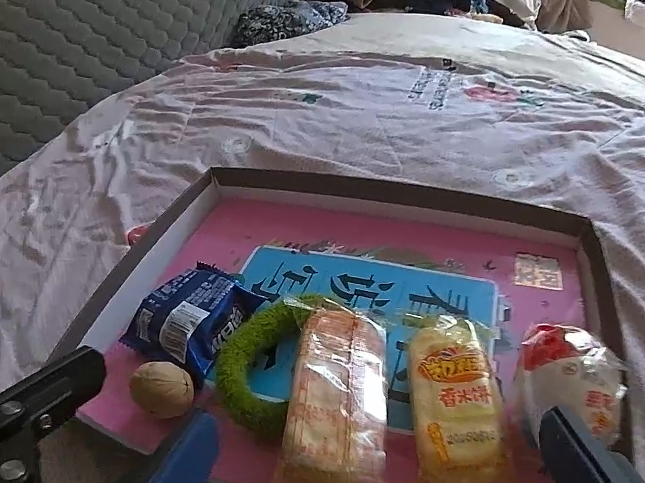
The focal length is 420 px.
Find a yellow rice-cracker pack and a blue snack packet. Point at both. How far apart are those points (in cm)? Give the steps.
Yellow rice-cracker pack: at (457, 403), depth ≈ 17.2 cm
Blue snack packet: at (189, 319), depth ≈ 20.6 cm
Offset across the image ≈ 13.9 cm
Depth offset = 20.6 - 17.2 = 3.4 cm
Total distance = √(offset across the image² + depth offset²) = √(13.9² + 3.4²) = 14.3 cm
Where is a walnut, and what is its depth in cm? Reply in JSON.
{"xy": [162, 390], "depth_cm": 17.7}
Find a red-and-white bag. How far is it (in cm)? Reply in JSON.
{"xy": [573, 387], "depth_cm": 15.3}
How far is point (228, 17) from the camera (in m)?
0.87
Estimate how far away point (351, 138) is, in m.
0.39
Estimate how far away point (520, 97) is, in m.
0.52
